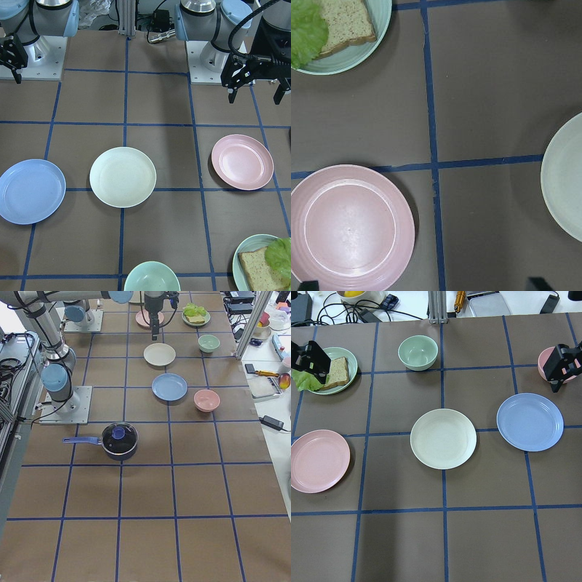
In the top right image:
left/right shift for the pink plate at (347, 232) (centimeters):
left 8.7
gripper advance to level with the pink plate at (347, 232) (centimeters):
34.9
